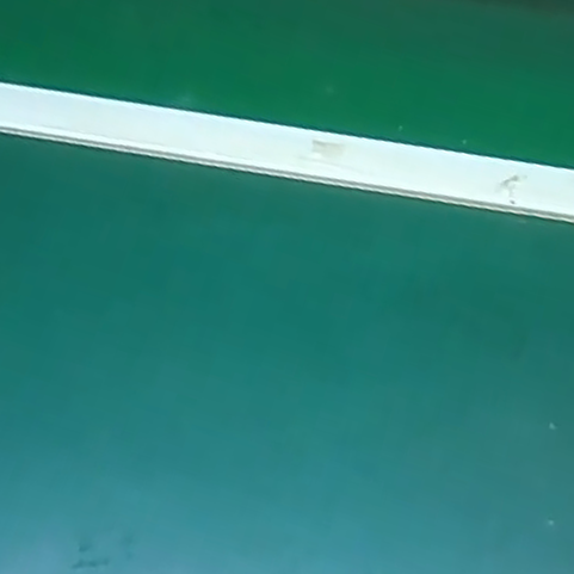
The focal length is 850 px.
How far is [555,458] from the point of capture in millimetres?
475

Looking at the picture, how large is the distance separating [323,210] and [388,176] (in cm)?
5.4

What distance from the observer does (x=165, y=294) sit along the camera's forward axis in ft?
1.802

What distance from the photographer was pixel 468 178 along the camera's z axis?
1.878ft

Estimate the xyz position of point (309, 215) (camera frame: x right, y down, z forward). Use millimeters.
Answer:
(15, -48, 561)

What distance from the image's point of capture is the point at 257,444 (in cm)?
49.6

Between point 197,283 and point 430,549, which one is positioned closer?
point 430,549

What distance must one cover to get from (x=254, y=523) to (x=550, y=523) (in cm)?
15.5

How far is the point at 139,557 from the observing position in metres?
0.463

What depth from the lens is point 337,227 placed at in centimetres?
55.5

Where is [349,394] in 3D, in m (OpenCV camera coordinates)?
(0.037, 0.060, 0.504)

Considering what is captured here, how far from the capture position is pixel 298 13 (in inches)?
34.67

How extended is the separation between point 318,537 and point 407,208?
0.682 ft

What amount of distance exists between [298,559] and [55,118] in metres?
0.336

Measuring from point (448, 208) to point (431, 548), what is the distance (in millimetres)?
210

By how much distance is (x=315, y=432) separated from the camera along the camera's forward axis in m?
0.496

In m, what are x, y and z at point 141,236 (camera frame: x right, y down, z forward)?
(-0.093, -0.034, 0.569)

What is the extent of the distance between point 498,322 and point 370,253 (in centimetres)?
9.1

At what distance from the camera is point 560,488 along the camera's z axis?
465 millimetres
